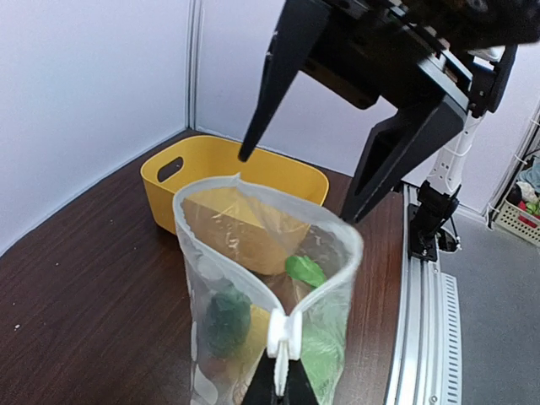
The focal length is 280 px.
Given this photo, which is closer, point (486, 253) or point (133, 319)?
point (133, 319)

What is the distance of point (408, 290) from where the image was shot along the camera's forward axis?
1.547ft

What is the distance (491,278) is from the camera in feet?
1.686

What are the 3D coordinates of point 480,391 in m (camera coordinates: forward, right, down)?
(0.308, 0.324, 0.286)

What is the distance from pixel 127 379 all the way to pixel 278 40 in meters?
0.389

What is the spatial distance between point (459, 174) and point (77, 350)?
2.256 feet

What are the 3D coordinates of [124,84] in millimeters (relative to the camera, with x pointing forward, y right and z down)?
(597, -385, -318)

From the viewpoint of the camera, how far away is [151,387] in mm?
285

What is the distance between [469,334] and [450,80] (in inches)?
18.96

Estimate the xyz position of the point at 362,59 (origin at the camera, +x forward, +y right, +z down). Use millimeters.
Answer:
(129, 44, -79)

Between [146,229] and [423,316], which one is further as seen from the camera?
[146,229]

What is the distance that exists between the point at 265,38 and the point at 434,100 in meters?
0.738

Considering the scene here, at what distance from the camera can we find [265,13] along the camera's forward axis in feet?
2.164

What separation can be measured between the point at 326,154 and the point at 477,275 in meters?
0.529

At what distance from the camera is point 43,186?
1.529 feet

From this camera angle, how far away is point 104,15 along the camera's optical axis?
17.60 inches

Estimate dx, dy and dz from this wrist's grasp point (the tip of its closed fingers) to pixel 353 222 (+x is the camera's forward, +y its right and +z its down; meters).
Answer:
(0.038, 0.035, -0.048)

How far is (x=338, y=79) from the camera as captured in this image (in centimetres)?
14.7

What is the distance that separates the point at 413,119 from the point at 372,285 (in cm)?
40.5

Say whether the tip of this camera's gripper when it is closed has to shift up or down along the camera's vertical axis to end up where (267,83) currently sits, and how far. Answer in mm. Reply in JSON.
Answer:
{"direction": "up", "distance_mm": 103}

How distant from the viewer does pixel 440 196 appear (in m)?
0.500

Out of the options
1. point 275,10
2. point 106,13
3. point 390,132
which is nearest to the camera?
point 390,132

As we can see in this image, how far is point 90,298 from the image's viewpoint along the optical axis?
0.364 metres

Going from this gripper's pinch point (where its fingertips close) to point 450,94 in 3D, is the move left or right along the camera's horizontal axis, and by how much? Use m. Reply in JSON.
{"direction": "right", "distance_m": 0.080}

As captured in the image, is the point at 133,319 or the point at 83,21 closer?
the point at 133,319

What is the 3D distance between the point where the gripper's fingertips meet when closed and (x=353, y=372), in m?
0.319

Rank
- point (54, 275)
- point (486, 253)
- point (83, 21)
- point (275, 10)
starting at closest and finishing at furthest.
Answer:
point (54, 275)
point (83, 21)
point (486, 253)
point (275, 10)
